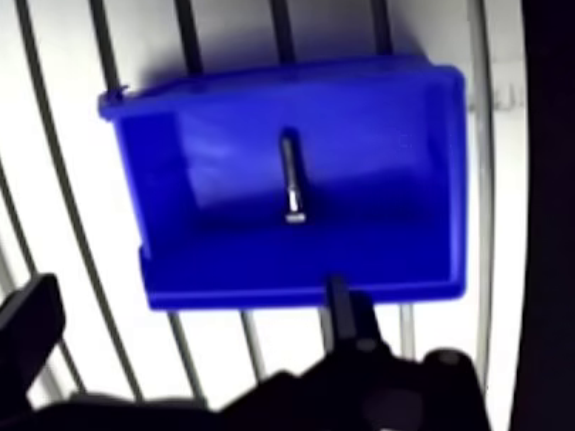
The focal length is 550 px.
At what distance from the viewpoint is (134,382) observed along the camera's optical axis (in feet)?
1.276

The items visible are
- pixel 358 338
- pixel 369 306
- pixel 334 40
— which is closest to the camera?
pixel 358 338

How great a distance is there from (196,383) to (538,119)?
1054 mm

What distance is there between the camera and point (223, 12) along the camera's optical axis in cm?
26.9

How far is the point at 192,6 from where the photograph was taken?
0.882 feet

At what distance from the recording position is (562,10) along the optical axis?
103.0 cm

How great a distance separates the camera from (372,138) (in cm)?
28.4

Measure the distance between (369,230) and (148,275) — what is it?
0.389ft

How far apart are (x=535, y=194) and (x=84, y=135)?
116.2 centimetres

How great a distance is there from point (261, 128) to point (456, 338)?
0.178 metres

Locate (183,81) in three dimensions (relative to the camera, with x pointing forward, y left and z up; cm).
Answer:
(26.8, 5.3, 6.8)

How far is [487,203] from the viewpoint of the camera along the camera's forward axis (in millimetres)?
297

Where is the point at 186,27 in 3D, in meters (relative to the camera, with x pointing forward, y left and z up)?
(0.281, 0.055, 0.103)

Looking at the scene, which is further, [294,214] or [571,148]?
[571,148]

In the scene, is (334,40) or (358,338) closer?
(358,338)

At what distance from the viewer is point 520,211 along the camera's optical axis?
0.956 feet

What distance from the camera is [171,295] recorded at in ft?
0.849

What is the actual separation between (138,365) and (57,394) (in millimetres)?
92

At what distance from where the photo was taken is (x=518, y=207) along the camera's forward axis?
29.0cm

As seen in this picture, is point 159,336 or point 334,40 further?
point 159,336

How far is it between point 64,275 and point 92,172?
0.085 meters

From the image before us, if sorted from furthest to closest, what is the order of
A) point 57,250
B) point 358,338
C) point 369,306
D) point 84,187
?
1. point 57,250
2. point 84,187
3. point 369,306
4. point 358,338

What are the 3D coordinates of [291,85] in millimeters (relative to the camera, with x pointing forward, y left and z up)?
(206, -2, 50)
